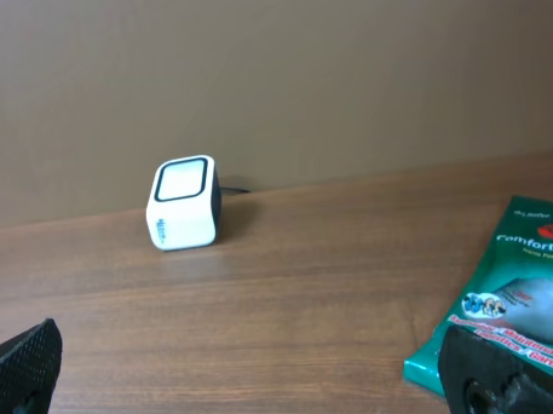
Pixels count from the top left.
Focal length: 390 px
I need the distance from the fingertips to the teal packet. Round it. The gap between the jaw tips and the teal packet is about 31 centimeters.
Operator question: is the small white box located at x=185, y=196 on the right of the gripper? No.
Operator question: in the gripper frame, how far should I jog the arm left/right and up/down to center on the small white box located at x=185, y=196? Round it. To center the small white box located at x=185, y=196 on the tool axis, the gripper moves 9 centimeters to the left and 14 centimeters down.
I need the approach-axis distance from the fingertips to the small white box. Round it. Counting only the direction the gripper points, the small white box is ahead of the jaw tips by 40 centimeters.
